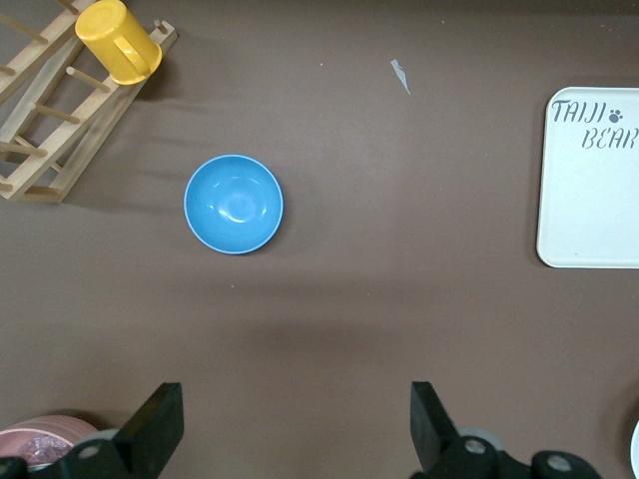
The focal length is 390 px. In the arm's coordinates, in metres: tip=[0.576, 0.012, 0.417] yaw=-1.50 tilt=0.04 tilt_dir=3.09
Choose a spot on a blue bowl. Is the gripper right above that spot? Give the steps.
Blue bowl: pixel (234, 202)
Where the gripper would land: (317, 248)
Error right in the picture ~ -0.120 m
Error up in the picture ~ 0.072 m
Picture right, in the arm's axes = (cos(yaw), sin(yaw)) = (cos(-1.50), sin(-1.50)) = (0.071, -0.997)
Picture up, in the arm's axes = (-sin(yaw), cos(yaw)) = (0.997, 0.071)
Move = error right * picture right + error up * picture up = -0.120 * (0.071, -0.997) + 0.072 * (0.997, 0.071) = (0.063, 0.125) m
Goal = tip + move = (0.576, 0.012) + (0.063, 0.125) = (0.639, 0.137) m
Distance to move = sqrt(0.063**2 + 0.125**2) = 0.140 m
Lined up (within 0.02 m)? 0.140 >= 0.02, so no
